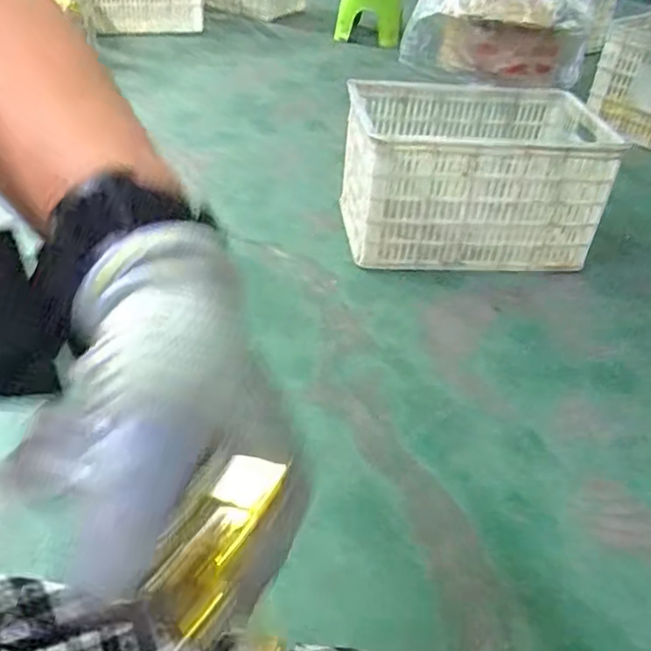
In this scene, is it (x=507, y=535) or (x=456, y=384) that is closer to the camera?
(x=507, y=535)

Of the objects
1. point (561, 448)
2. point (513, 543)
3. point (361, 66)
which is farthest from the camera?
point (361, 66)

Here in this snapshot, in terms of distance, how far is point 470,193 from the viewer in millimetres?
1105

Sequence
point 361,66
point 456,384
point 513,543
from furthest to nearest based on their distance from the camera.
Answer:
point 361,66 > point 456,384 > point 513,543

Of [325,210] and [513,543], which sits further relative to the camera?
[325,210]

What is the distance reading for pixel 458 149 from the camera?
1.049m

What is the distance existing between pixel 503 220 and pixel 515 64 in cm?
93.8

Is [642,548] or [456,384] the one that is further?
[456,384]

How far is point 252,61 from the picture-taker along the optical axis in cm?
207.0

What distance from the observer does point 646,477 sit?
843mm

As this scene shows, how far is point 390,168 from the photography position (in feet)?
3.539

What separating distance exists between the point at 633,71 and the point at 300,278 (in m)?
1.019

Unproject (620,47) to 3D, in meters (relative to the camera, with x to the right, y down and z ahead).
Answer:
(0.736, -0.692, 1.619)

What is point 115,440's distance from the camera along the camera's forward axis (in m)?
0.216

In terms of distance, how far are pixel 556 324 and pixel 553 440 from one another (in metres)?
0.264

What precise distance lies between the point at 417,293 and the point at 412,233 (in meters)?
0.107

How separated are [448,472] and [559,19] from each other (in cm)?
133.6

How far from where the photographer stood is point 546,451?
0.872m

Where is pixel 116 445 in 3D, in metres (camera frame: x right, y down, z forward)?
(-0.070, 0.040, 0.218)

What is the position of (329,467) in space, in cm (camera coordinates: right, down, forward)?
(0.5, 18.2, 83.3)

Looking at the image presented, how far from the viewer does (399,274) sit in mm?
1187

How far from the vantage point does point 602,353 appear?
1.011 m

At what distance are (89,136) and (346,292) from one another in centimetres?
92.8
